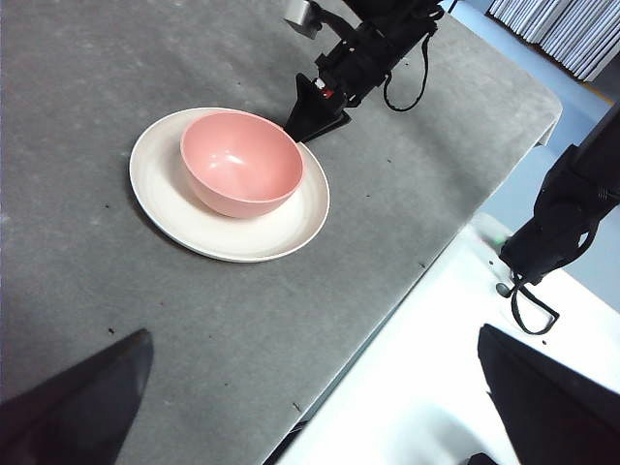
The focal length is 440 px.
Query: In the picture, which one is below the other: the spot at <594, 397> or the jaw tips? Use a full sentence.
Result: In the picture, the spot at <594, 397> is below the jaw tips.
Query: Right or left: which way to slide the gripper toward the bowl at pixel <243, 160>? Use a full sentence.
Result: Horizontally, the bowl at pixel <243, 160> is offset from the gripper to the left.
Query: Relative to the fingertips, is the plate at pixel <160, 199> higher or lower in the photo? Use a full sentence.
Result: The plate at pixel <160, 199> is higher in the photo.
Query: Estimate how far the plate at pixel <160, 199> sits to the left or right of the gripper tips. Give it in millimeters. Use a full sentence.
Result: Lining my fingers up with the plate at pixel <160, 199> takes a sideways move of 151 millimeters to the left.
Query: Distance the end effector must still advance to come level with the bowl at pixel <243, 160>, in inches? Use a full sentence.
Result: Projected onto the approach axis, the distance from the fingertips to the bowl at pixel <243, 160> comes to 14.8 inches.
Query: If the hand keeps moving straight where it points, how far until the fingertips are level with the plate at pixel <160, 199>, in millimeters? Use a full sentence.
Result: The forward distance from the fingertips along the tool axis to the plate at pixel <160, 199> is 302 millimeters.
